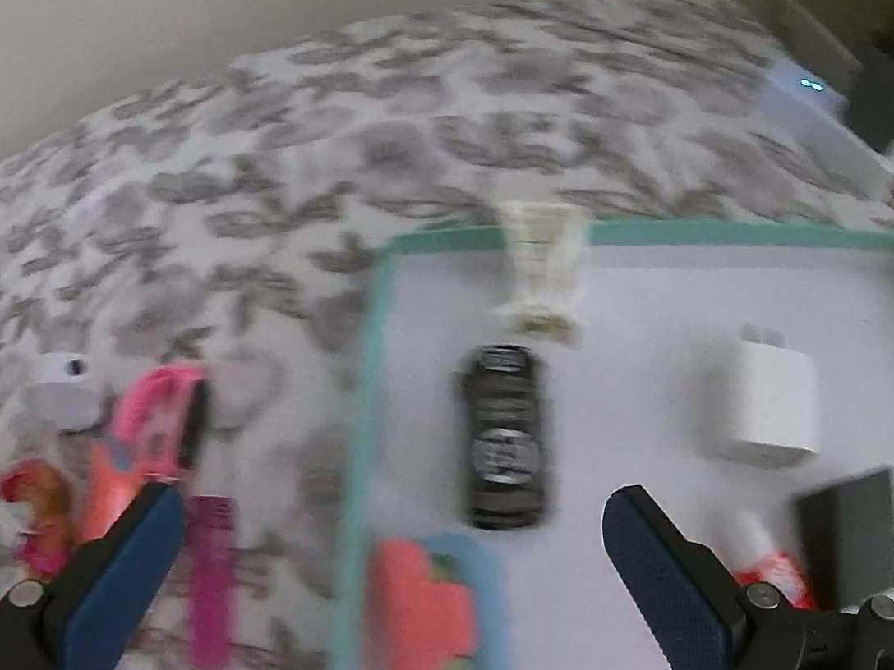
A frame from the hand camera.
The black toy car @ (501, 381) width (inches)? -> 1.1 in
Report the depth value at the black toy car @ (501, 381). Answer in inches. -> 7.4 in
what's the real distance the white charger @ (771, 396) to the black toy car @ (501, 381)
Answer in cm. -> 10.9 cm
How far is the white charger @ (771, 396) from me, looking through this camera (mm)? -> 152 mm
